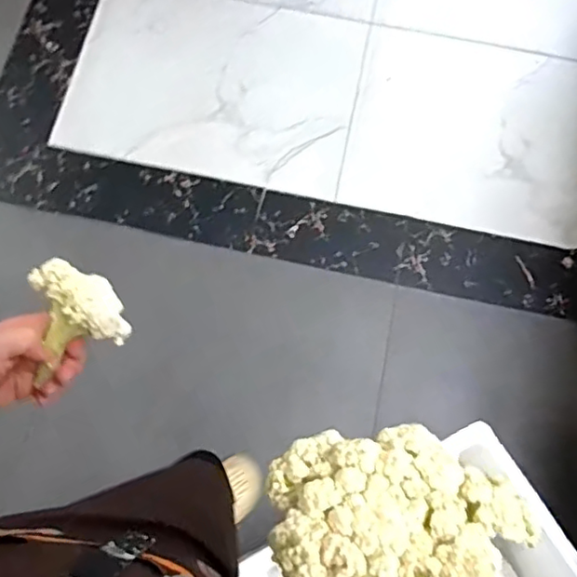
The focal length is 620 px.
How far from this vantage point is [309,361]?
1507 millimetres

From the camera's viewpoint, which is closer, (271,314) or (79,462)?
(79,462)

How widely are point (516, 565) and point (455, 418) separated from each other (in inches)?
13.74

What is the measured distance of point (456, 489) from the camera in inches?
18.59

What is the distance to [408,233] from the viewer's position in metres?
1.70

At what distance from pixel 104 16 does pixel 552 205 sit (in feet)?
4.63

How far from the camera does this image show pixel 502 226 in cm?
173.5

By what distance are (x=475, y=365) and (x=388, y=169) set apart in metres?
0.59

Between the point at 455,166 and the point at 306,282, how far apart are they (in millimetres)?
565

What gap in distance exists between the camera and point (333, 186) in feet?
5.67

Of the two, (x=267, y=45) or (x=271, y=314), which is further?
(x=267, y=45)

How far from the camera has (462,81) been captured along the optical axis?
1.94 m

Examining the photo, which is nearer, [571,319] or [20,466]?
[20,466]

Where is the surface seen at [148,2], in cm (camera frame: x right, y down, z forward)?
(-43.0, -86.6, 192.9)

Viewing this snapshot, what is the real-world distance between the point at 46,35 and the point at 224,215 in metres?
0.82

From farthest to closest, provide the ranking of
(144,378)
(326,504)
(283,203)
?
(283,203)
(144,378)
(326,504)

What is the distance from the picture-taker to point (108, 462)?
4.618 feet

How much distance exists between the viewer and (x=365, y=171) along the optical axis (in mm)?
1753

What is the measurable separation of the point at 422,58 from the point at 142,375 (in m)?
1.24

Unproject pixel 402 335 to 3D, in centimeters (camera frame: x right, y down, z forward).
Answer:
(29.0, 12.4, 160.2)

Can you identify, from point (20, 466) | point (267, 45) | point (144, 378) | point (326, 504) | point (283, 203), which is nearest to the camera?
point (326, 504)

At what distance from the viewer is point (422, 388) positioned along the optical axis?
1553mm

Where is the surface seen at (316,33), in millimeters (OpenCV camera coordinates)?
(80, -757, 1927)
